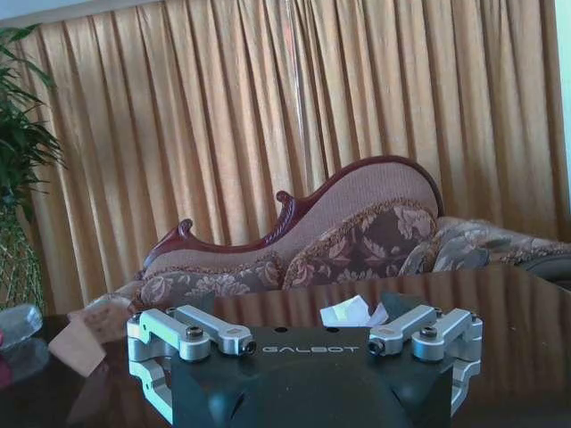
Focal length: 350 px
**Of the spot at (350,125) and the spot at (218,286), which lies nearer to the camera?**
The spot at (218,286).

**In this picture, how far from the camera is the spot at (73,141)? Use m.**
Approximately 2.50 m.

**the depth at the spot at (511,167)? Use m.**
Approximately 2.31 m.

**Checking: how far is the spot at (87,147) from my camera right now? Use m.**
Approximately 2.50 m.

**How far away does the spot at (485,183) sit from the point where this was shot? Use m.**
Approximately 2.31 m.

